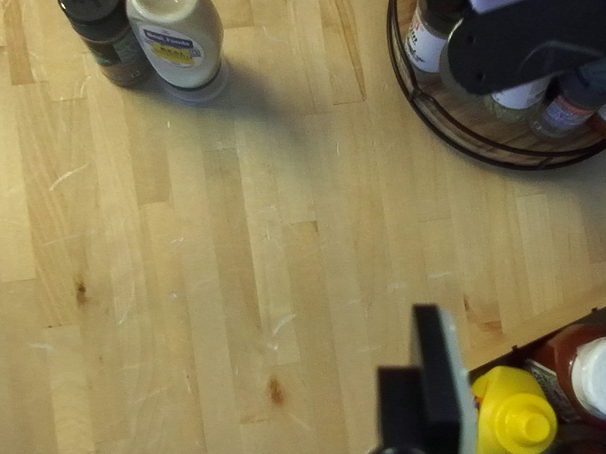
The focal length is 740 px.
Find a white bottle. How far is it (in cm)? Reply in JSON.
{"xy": [172, 13], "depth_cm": 47.3}
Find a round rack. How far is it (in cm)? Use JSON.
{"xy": [501, 142], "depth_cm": 60.1}
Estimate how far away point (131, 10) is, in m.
0.476
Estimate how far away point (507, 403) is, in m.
0.465
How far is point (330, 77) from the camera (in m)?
0.614
